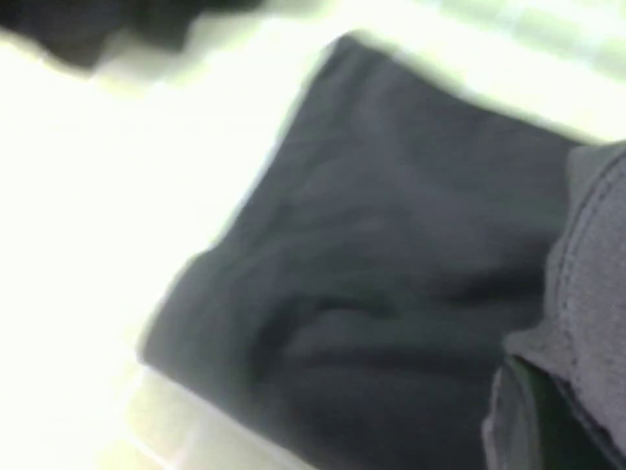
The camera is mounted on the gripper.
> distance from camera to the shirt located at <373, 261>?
Approx. 32.0 centimeters.
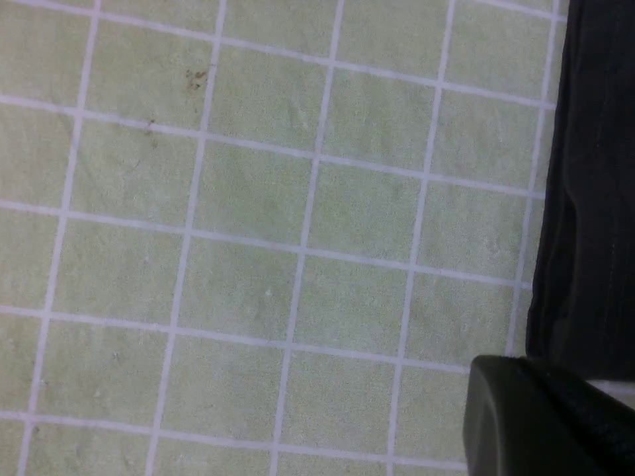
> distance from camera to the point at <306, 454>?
Approx. 23.9 centimeters.
